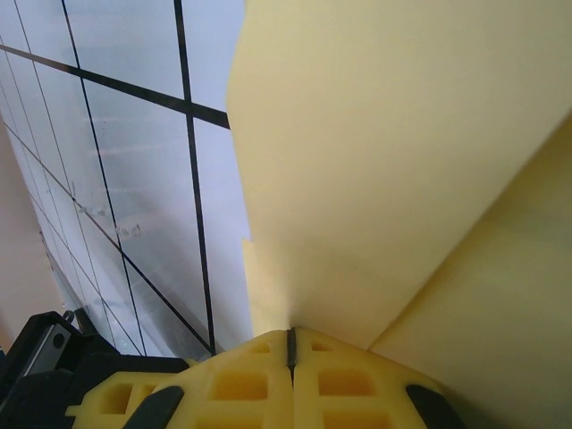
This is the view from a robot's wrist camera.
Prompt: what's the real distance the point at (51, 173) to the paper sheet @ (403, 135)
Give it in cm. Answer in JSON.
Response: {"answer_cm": 35.0}

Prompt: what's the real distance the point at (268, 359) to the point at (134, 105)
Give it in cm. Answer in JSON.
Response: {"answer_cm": 10.3}

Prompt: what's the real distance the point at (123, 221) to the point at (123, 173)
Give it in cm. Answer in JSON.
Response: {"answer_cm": 3.5}

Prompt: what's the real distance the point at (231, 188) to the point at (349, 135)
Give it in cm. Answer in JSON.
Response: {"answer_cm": 4.4}

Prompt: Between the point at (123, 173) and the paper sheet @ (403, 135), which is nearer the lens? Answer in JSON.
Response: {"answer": "paper sheet @ (403, 135)"}

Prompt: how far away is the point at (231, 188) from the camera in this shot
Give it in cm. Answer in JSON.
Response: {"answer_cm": 9.6}

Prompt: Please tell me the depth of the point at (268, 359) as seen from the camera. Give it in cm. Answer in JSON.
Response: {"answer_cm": 7.3}

